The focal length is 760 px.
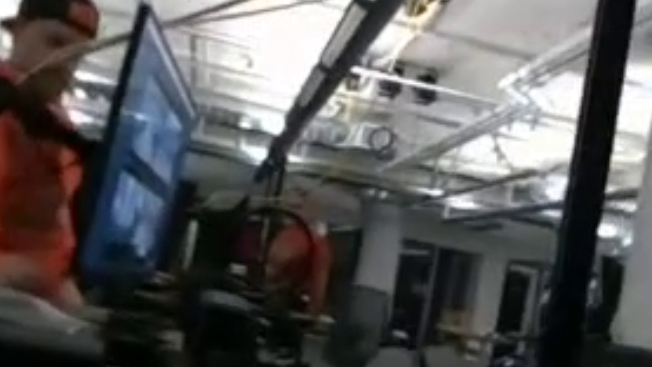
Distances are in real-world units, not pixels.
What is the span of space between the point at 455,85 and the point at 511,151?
614 mm

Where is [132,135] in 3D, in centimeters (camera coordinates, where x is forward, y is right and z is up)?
(130.4, -32.4, 7.9)

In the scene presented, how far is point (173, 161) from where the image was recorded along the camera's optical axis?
5.623 ft

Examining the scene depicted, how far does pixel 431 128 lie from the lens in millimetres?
5394

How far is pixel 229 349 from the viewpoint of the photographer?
26.23 inches

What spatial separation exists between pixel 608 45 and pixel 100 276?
85.9 cm

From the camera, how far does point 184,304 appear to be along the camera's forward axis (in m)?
0.71

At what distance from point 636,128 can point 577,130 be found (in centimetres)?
420.3

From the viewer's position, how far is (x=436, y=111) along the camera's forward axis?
212.18 inches

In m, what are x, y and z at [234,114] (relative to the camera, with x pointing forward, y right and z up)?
(5.345, -0.630, 0.469)

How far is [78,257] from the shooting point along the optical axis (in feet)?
3.79

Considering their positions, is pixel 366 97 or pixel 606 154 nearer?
pixel 606 154

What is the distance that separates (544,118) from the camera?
5313 millimetres

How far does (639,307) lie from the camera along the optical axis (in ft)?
13.12

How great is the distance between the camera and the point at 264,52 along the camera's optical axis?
5.12 metres

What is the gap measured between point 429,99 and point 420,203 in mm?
732

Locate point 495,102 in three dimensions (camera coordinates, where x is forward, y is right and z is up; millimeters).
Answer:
(5268, 1165, 550)

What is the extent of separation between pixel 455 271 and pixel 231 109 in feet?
6.26

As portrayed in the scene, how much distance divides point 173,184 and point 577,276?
1.12m
